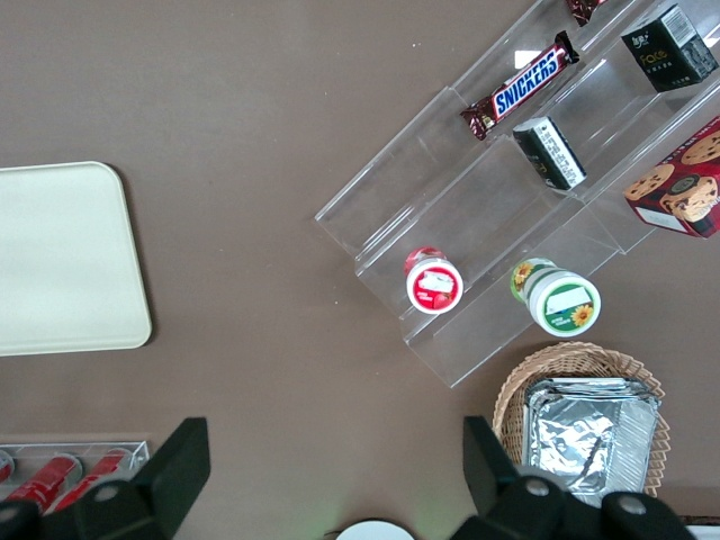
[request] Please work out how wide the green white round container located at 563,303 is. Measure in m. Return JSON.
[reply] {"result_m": 0.049}
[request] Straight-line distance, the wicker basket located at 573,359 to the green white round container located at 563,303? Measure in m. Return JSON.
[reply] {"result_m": 0.317}
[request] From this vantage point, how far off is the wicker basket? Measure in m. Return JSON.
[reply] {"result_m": 0.624}
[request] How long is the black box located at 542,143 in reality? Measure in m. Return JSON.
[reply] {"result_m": 0.080}
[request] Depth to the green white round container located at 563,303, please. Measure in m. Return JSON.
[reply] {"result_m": 0.354}
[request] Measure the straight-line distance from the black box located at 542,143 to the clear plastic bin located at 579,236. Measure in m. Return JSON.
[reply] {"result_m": 0.132}
